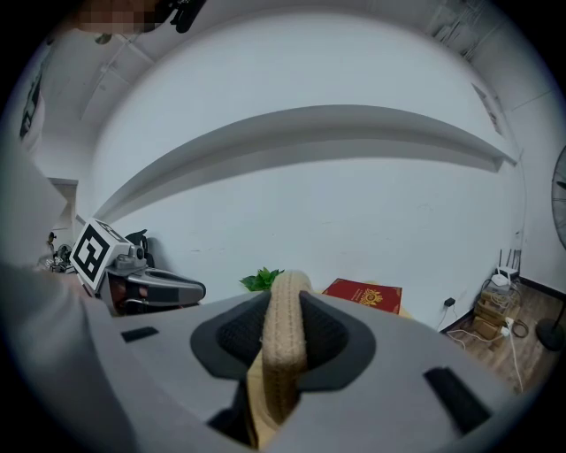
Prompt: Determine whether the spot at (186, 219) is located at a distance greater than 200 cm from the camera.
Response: nope

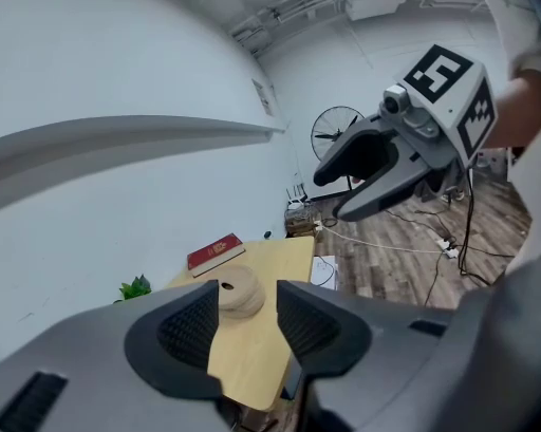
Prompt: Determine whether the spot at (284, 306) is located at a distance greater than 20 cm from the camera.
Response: nope

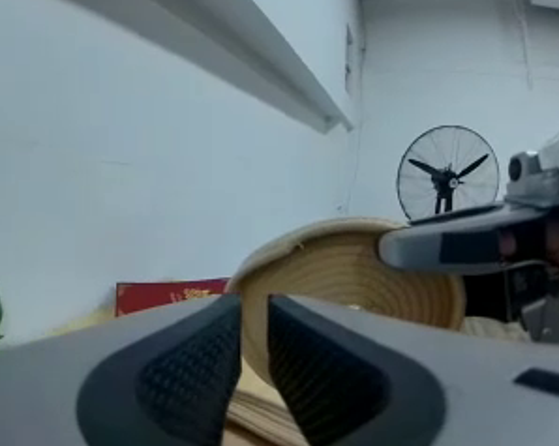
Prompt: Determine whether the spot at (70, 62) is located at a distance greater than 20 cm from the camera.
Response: yep

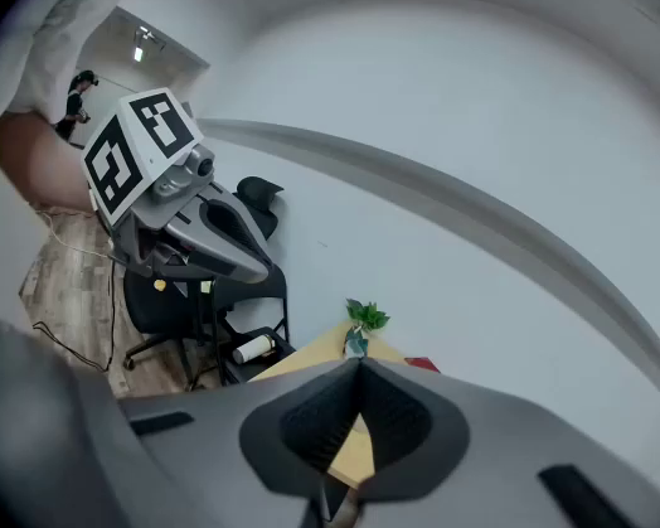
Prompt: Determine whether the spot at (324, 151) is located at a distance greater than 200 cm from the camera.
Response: nope

